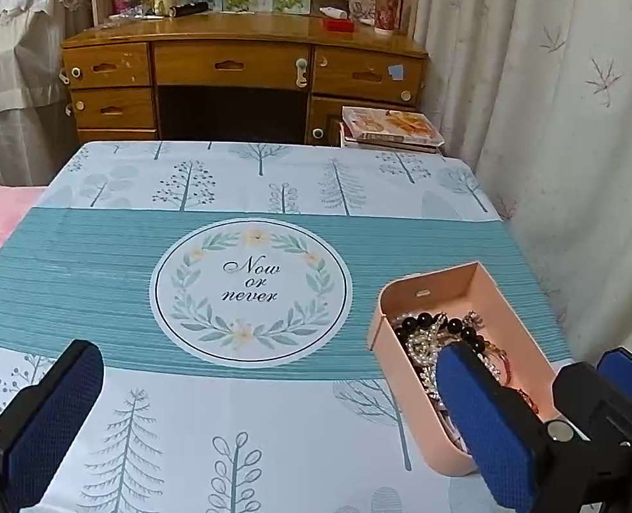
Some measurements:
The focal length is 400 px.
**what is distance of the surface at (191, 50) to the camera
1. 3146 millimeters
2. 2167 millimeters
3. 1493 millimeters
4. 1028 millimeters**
4. 1028 millimeters

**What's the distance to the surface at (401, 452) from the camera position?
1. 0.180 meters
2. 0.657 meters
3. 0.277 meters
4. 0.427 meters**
3. 0.277 meters

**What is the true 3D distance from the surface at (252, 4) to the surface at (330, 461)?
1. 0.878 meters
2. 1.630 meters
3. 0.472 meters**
2. 1.630 meters

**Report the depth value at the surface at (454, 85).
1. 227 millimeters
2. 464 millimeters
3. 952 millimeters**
3. 952 millimeters

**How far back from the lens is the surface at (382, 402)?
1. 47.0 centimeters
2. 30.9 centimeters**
2. 30.9 centimeters

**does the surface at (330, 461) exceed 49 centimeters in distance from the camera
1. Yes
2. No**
2. No

